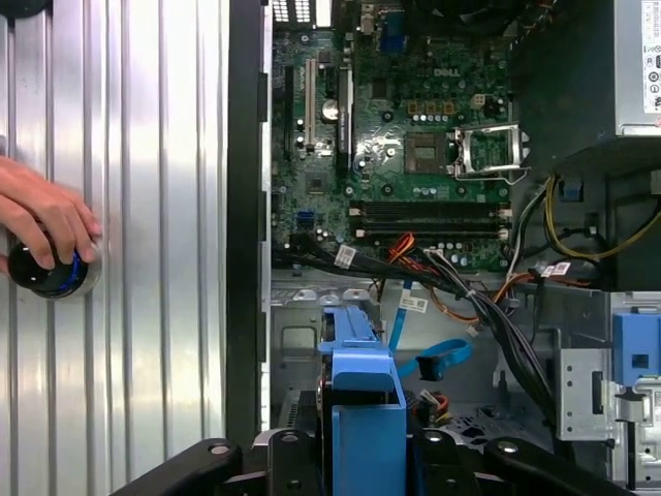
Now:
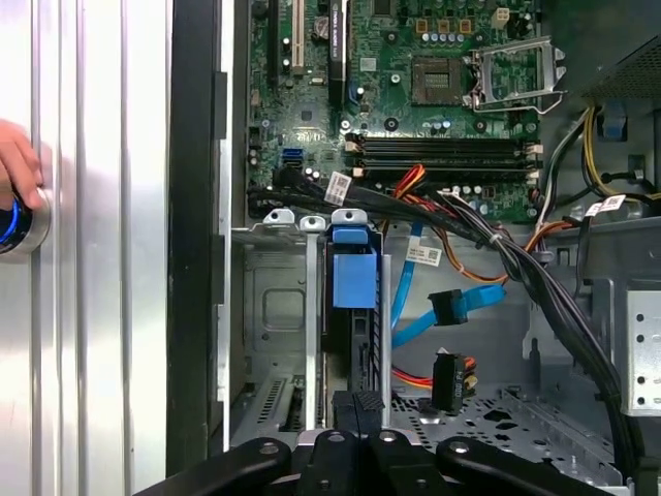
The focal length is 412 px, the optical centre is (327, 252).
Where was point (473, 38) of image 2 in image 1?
[455, 117]
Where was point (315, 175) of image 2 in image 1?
[324, 234]
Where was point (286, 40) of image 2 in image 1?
[300, 121]
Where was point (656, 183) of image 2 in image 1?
[607, 237]
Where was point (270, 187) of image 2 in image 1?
[287, 245]
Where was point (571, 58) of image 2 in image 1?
[535, 138]
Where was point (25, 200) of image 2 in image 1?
[82, 257]
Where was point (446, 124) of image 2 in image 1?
[433, 190]
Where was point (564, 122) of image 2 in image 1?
[532, 185]
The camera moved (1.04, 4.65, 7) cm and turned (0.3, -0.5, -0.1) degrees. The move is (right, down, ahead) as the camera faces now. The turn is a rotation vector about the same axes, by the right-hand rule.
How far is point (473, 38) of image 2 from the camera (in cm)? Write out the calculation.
In image 1: (455, 117)
Lens distortion: small
With the camera's turn undone = (455, 117) rotated by (-0.3, 0.5, 0.1) degrees = (459, 119)
Shift in y = 119 - 38 = 81 px
Pixels from centre = 119 - 252 = -133 px
Depth = (focal length * move down - pixels from centre * move ahead) / shift = (412 * 4.65 - (-133) * 7) / 81 = (1915.8 - (-931)) / 81 = 2846.8 / 81 = 35.1 cm
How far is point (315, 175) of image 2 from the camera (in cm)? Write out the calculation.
In image 1: (324, 234)
Lens distortion: small
With the camera's turn undone = (324, 234) rotated by (-0.3, 0.5, 0.1) degrees = (328, 236)
Shift in y = 236 - 175 = 61 px
Pixels from centre = 236 - 252 = -16 px
Depth = (focal length * move down - pixels from centre * move ahead) / shift = (412 * 4.65 - (-16) * 7) / 61 = (1915.8 - (-112)) / 61 = 2027.8 / 61 = 33.2 cm
